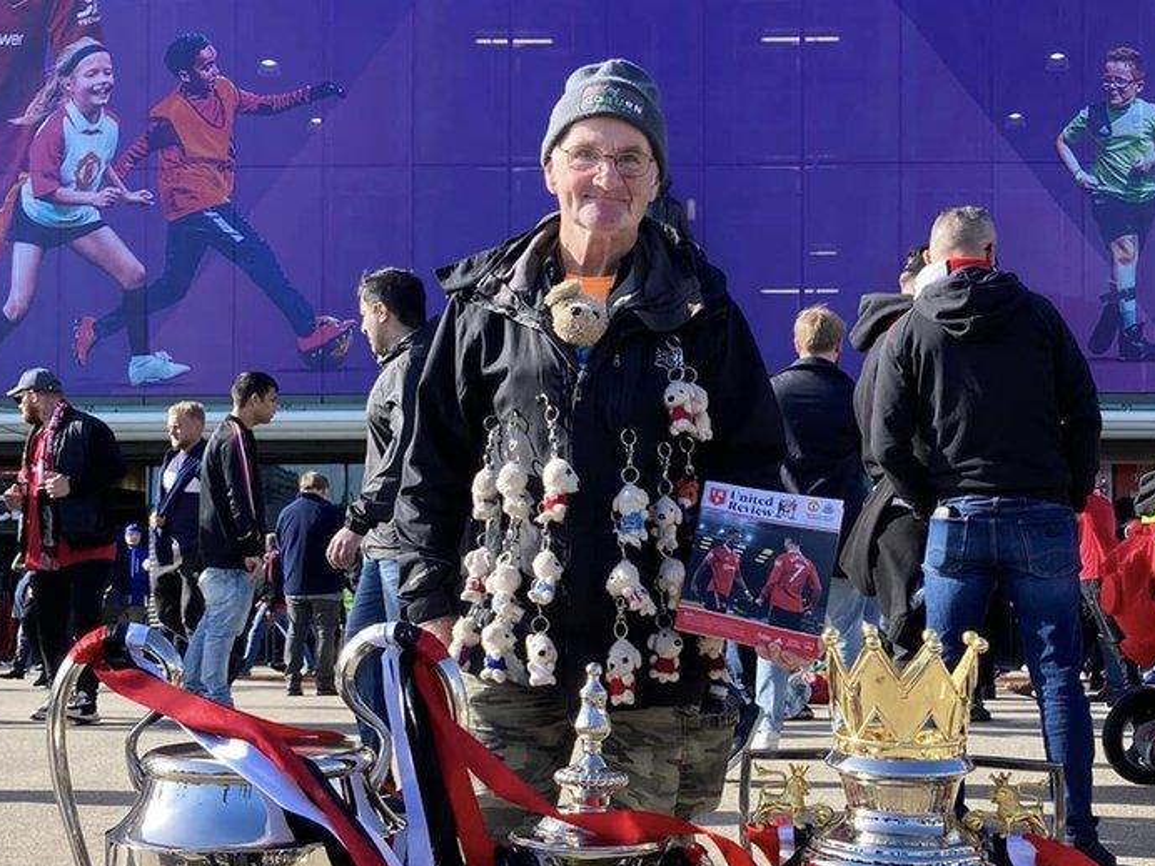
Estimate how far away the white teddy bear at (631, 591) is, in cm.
259.8
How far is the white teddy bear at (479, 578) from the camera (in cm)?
272.1
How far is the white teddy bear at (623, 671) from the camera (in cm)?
260.2
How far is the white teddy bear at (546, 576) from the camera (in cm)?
261.5
